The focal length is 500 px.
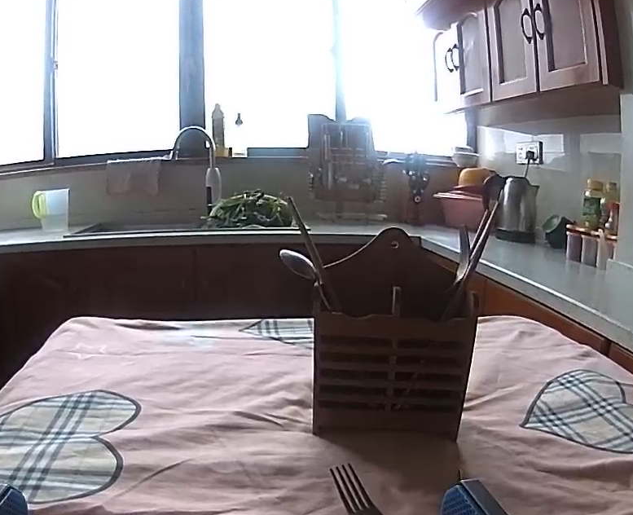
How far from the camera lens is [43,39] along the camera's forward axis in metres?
2.00

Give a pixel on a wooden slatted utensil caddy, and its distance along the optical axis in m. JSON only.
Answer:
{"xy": [393, 376], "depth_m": 0.439}

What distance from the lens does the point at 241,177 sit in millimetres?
2034

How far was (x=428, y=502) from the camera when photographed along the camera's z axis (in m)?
0.34

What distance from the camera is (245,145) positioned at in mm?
2131

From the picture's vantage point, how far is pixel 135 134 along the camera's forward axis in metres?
2.16

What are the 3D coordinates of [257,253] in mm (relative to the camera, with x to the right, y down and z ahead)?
(-181, -12, 1539)

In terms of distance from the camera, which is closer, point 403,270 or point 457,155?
point 403,270

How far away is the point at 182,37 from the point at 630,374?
217.3 cm

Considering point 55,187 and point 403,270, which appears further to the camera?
point 55,187

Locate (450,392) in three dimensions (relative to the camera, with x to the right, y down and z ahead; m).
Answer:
(0.126, 0.119, 0.441)

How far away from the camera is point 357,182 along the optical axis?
194.0 centimetres

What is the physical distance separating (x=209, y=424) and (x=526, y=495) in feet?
0.96

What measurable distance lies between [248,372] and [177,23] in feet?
6.73

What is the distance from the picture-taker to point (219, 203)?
1833mm

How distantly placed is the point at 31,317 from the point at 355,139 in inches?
53.52

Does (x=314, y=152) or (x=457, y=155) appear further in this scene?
(x=457, y=155)

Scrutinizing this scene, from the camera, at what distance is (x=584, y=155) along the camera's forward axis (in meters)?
1.53
